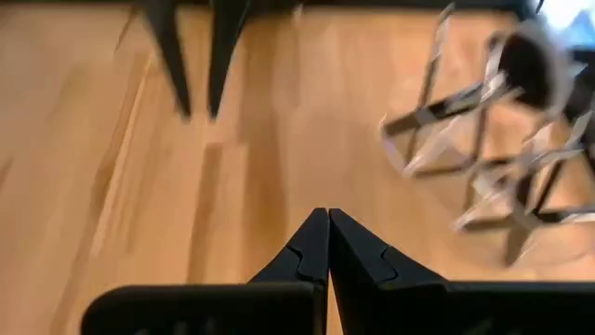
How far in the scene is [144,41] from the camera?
38.8 centimetres

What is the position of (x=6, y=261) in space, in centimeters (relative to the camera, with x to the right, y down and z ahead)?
(-25.7, 8.0, 26.0)

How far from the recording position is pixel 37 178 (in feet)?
0.972

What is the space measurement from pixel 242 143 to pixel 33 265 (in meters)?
0.211

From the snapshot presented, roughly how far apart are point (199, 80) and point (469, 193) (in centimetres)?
32.1

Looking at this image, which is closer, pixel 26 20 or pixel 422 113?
pixel 422 113

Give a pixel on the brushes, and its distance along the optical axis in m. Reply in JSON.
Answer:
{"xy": [450, 107], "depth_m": 0.263}

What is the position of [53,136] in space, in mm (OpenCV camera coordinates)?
(-266, -34, 319)

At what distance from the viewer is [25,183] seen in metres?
0.293

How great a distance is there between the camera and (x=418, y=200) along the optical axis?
29.7cm

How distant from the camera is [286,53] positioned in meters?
0.385

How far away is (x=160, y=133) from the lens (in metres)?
0.325

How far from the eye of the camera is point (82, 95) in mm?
345

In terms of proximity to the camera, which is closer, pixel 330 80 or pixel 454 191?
pixel 454 191

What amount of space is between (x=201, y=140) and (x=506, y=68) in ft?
0.935

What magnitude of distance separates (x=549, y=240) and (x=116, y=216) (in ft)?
1.336

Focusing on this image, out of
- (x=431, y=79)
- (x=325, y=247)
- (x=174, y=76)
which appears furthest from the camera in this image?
(x=431, y=79)

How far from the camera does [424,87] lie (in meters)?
0.361
